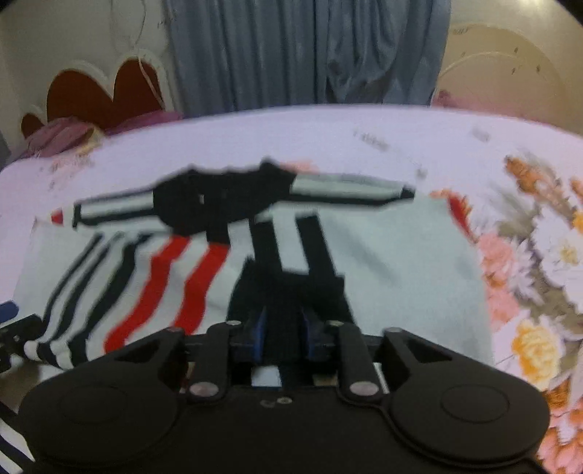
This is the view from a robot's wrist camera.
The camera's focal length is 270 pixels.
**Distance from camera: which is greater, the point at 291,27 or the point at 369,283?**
the point at 291,27

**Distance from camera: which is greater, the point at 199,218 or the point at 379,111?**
the point at 379,111

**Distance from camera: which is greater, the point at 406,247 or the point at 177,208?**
the point at 177,208

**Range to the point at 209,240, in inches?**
around 8.7 inches

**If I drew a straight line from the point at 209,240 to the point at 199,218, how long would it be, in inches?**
around 1.4 inches

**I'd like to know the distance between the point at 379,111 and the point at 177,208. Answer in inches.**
around 14.2 inches

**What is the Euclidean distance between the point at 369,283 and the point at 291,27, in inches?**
around 54.6 inches

